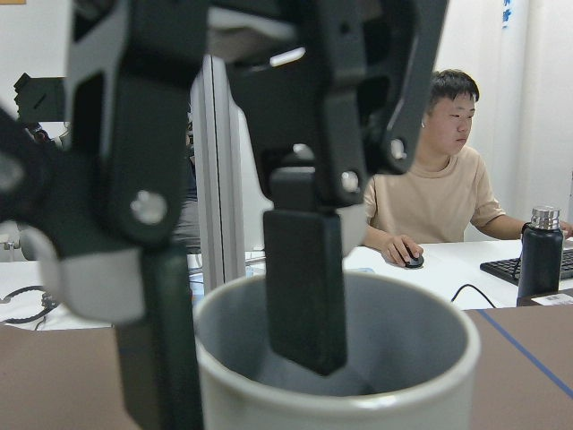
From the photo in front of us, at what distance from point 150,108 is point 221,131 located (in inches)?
19.72

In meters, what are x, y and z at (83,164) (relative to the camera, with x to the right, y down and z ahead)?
(-0.036, -0.009, 0.074)

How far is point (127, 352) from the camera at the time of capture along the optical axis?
0.090 m

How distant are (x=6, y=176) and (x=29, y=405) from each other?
1.705ft

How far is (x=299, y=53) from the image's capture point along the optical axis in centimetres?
10.1

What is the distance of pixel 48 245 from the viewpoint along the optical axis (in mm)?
71

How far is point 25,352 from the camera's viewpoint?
0.574 m

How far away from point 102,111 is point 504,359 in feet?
1.917

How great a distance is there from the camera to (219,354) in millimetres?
142

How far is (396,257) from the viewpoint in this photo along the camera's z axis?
1182 millimetres

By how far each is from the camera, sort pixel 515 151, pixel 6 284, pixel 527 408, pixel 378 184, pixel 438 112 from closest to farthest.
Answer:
pixel 527 408 < pixel 6 284 < pixel 438 112 < pixel 378 184 < pixel 515 151

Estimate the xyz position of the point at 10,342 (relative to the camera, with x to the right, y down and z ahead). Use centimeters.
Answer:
(-40.6, 18.9, 60.3)

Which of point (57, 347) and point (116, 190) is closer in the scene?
point (116, 190)

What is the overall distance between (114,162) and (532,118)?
2.506m

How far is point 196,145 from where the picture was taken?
566 millimetres

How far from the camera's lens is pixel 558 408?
1.427 ft

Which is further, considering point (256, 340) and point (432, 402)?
point (256, 340)

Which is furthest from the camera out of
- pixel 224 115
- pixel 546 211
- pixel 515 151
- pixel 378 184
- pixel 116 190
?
pixel 515 151

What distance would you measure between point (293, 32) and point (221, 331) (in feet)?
0.325

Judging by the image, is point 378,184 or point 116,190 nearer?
point 116,190

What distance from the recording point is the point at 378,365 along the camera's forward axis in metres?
0.162

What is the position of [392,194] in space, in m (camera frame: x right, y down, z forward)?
(0.374, -0.067, 1.477)
